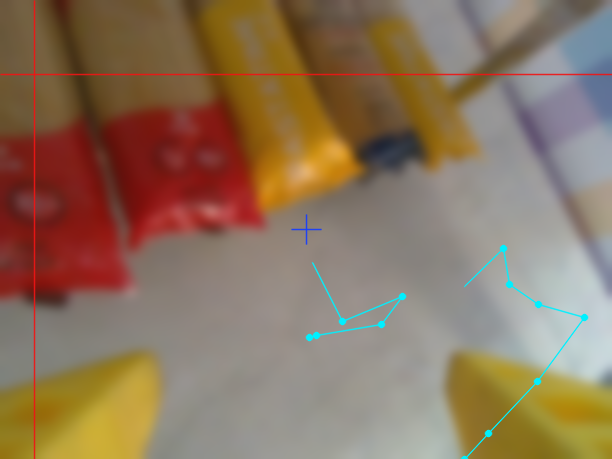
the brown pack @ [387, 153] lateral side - right
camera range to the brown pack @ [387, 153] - 305 mm
